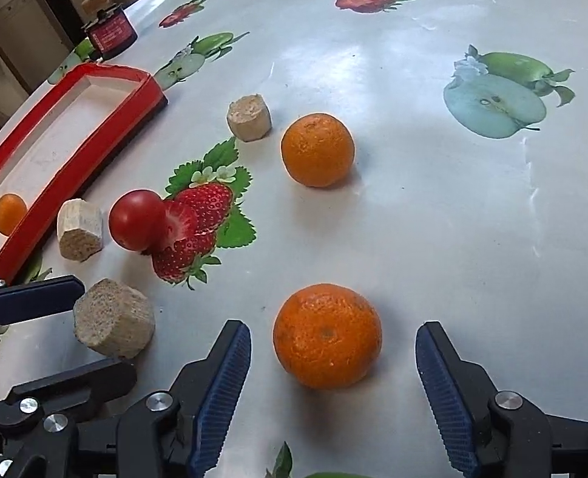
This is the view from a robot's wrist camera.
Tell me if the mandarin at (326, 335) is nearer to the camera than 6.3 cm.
no
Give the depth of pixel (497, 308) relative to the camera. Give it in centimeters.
12.5 cm
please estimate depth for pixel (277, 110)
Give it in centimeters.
22.4 cm
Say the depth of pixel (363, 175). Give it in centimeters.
17.7 cm
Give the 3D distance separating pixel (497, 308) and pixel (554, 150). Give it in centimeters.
9.3 cm
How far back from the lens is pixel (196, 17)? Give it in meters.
0.382 m
